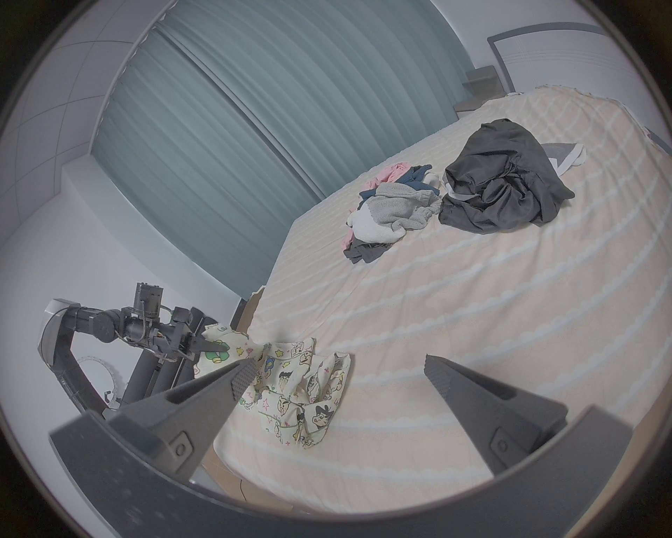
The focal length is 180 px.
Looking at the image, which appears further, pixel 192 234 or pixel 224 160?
pixel 192 234

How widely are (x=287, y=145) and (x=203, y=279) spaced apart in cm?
169.7

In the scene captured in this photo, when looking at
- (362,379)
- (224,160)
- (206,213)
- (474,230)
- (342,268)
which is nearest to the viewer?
(362,379)

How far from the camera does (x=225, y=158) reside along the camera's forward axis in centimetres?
120.3

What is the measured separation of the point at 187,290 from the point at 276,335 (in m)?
1.766

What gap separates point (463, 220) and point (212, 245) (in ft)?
6.890

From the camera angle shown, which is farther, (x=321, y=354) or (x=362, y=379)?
(x=321, y=354)

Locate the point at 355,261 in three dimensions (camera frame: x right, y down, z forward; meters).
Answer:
(0.059, -0.023, 0.544)

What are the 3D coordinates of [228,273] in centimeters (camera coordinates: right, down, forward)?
(-126.9, 5.7, 195.1)

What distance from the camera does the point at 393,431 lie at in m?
0.202

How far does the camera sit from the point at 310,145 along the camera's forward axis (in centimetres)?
120.6

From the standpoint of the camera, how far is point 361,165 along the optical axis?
1.322 m

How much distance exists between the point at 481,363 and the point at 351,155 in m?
1.479

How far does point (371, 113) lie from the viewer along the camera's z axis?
1061 mm

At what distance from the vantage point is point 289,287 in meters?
0.720

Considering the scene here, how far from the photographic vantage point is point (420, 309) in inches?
12.38

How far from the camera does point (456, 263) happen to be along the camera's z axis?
0.322m

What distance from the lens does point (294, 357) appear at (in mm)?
402

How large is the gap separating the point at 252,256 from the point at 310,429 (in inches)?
74.05

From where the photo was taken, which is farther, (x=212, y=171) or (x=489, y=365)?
(x=212, y=171)

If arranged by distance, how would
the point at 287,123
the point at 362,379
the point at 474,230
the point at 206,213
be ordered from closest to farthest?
1. the point at 362,379
2. the point at 474,230
3. the point at 287,123
4. the point at 206,213

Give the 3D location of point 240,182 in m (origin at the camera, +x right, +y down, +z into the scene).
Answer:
(-0.815, -0.740, 1.360)

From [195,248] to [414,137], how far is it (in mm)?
2373
